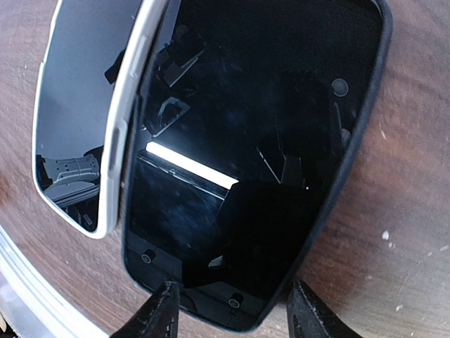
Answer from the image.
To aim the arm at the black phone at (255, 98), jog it 0.007 metres to the right and 0.077 metres up.
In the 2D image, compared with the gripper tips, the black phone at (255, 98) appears higher.
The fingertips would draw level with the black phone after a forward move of 0.014 metres.
